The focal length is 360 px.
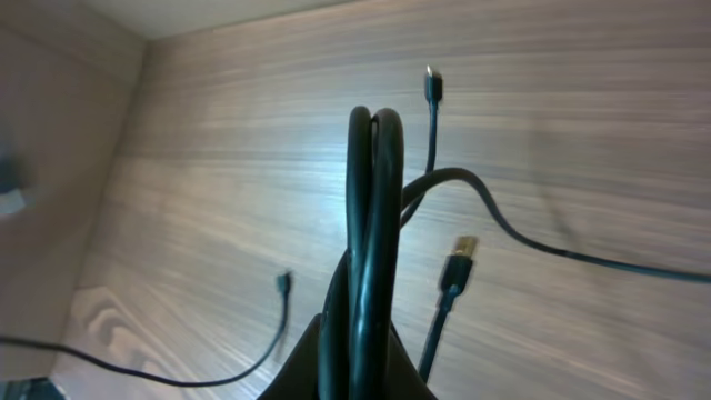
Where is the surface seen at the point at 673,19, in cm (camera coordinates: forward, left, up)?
(30.5, -27.4, 15.3)

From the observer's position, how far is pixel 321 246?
45.7 cm

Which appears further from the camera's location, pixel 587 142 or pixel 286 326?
pixel 286 326

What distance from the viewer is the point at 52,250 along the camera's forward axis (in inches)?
29.94

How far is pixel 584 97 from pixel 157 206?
692 mm

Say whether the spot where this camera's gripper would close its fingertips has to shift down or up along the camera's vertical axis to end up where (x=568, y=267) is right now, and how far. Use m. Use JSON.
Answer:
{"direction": "down", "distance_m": 0.024}

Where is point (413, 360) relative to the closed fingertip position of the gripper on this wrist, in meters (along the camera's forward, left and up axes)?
(0.272, -0.064, -0.130)

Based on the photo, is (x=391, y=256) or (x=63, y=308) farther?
(x=63, y=308)

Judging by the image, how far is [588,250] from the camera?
1.003ft

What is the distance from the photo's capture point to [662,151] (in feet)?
0.96

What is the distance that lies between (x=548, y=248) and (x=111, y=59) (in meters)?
0.92

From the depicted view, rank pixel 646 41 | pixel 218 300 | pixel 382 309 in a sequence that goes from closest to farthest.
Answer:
pixel 382 309, pixel 646 41, pixel 218 300

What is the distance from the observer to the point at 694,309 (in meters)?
0.26

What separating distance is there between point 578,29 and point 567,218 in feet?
0.60

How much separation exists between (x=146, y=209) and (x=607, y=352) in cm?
74.5

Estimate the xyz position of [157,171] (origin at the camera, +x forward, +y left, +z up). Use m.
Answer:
(0.707, 0.384, 0.054)

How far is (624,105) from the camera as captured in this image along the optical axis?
31.1 cm

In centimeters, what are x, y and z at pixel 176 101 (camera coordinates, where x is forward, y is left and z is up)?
(72.3, 35.5, 19.7)

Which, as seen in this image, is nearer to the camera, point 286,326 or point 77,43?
point 286,326

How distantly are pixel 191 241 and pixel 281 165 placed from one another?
0.22 metres

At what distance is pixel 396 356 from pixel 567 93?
357mm

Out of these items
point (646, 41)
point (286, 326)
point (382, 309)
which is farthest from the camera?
point (286, 326)

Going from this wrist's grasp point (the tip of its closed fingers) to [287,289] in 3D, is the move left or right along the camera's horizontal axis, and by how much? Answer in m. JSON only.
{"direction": "left", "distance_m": 0.085}

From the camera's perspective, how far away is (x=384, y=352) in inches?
2.55

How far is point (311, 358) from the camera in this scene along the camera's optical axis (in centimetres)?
6.7

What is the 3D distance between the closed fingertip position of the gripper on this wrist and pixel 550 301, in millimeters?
284

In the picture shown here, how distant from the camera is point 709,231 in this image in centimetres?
26.8
